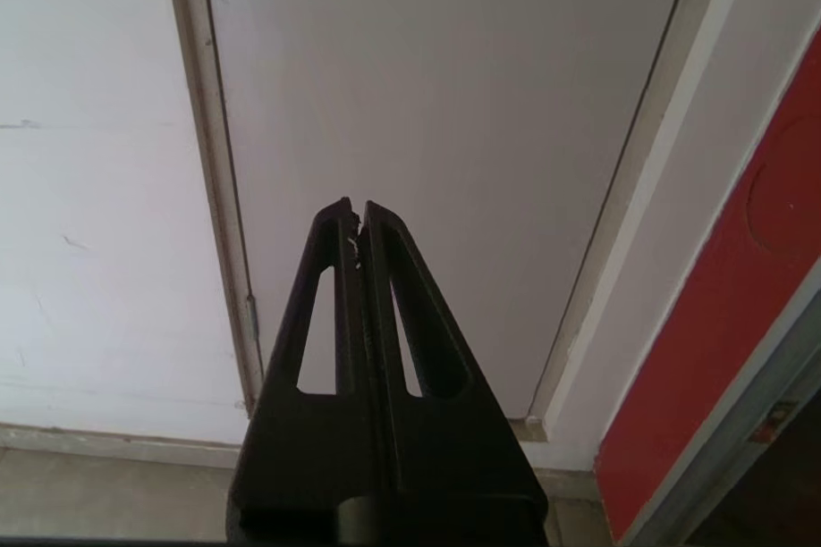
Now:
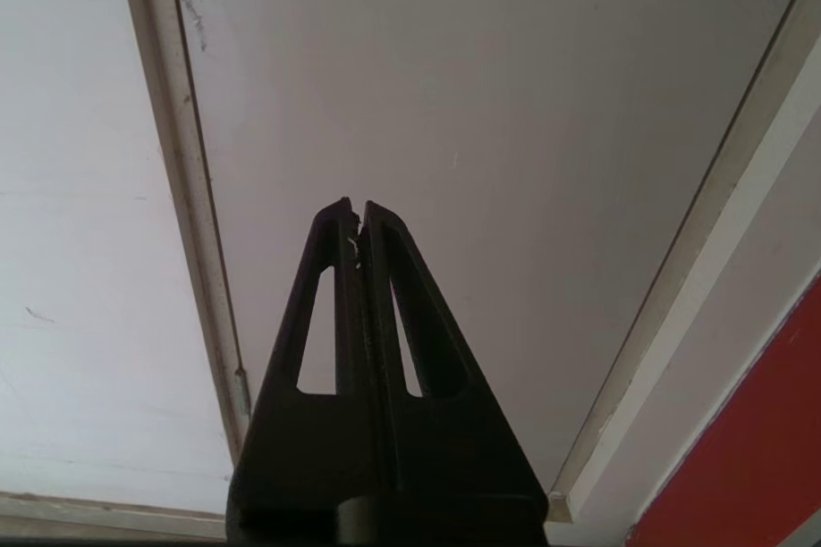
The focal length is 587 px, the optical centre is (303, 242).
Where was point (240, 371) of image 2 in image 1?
[250, 297]
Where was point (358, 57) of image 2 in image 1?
[349, 3]
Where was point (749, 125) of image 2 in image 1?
[671, 58]
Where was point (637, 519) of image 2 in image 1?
[603, 436]
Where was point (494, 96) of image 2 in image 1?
[461, 36]
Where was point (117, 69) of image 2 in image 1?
[152, 13]
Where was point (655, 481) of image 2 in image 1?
[617, 395]
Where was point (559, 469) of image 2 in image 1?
[533, 392]
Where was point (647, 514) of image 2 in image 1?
[611, 429]
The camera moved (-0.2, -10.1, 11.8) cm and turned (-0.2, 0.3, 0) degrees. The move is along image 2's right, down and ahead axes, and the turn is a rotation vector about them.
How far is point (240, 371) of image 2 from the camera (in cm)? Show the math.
Same point in image 1: (250, 297)
Lens distortion: small
With the camera's turn undone = (250, 297) rotated by (0.2, -0.3, 0) degrees = (247, 295)
Disparity in y = 295 - 371 = -76 px
Pixels from centre = 295 - 242 = 53 px
Depth = (focal length * move down - pixels from centre * move ahead) / disparity = (587 * (-10.1) - 53 * 11.8) / (-76) = (-5928.7 - 625.4) / (-76) = -6554.1 / (-76) = 86.2 cm
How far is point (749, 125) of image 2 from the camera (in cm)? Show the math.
Same point in image 1: (671, 58)
Lens distortion: small
With the camera's turn undone = (671, 58) rotated by (0.2, -0.3, 0) degrees = (667, 56)
Disparity in x = 667 - 749 = -82 px
Pixels from centre = 667 - 303 = 364 px
Depth = (focal length * move right - pixels from centre * move ahead) / disparity = (587 * (-0.2) - 364 * 11.8) / (-82) = (-117.4 - 4295.2) / (-82) = -4412.6 / (-82) = 53.8 cm
